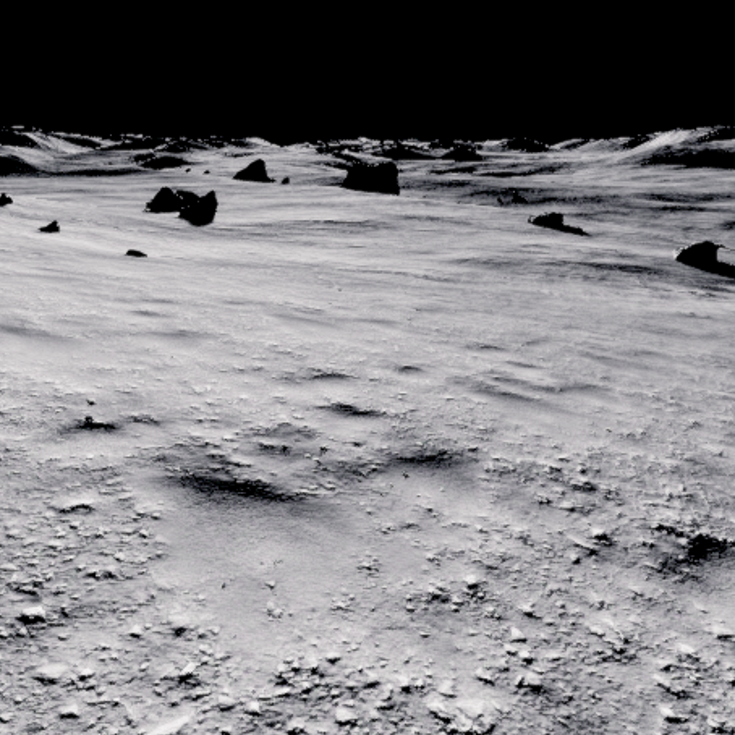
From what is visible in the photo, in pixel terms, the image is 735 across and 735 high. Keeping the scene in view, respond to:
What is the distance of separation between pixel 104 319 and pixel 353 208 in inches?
1890

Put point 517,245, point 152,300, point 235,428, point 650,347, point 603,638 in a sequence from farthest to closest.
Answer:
point 517,245
point 650,347
point 152,300
point 235,428
point 603,638

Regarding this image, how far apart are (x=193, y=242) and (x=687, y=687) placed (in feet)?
82.8

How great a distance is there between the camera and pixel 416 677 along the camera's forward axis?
2.49 m

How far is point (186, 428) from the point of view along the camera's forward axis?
4.47 metres

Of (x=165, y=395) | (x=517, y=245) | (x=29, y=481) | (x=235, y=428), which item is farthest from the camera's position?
(x=517, y=245)

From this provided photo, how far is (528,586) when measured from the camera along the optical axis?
325cm

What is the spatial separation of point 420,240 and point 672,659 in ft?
98.7

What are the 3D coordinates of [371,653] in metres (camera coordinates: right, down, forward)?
(0.03, 1.38, 2.57)

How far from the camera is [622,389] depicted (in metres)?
8.09

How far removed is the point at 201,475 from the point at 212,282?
361 inches

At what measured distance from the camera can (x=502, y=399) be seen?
666cm

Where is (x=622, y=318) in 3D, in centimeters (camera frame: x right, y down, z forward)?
(719, -141, 1428)

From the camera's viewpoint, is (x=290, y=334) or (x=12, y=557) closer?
(x=12, y=557)

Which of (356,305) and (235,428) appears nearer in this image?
(235,428)

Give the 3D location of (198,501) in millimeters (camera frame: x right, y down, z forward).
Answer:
(-1098, 864, 3465)

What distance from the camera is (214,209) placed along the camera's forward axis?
39.1 metres

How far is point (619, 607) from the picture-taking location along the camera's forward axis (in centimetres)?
320

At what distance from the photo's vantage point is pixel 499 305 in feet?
47.6

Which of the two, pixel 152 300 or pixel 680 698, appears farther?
pixel 152 300

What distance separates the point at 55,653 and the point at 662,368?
10309 millimetres

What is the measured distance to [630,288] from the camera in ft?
65.3

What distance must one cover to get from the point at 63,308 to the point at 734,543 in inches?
325
